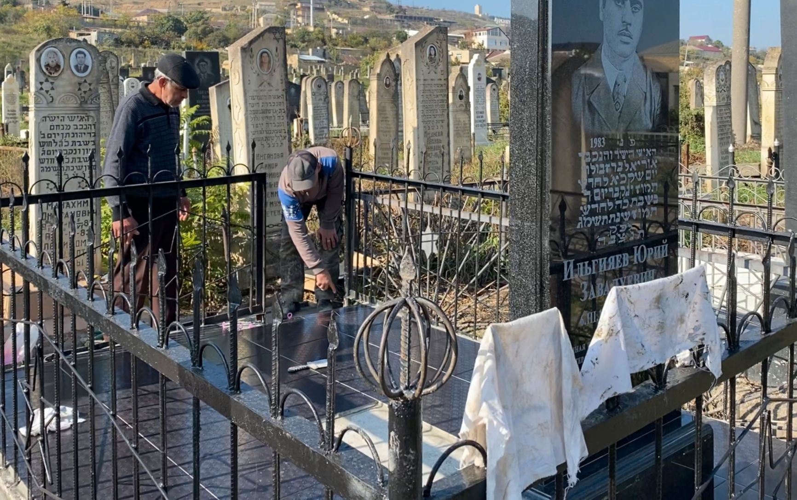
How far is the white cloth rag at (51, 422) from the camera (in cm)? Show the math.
Edges: (19, 432), (85, 418)
Real size ≈ 29.6 cm
Size in the image = √((85 − 19)² + (432 − 418)²) = 67 px
Focal length ≈ 790 px
Distance from the camera = focal length × real size / size in the image = 790 × 29.6 / 67 = 349.0 cm
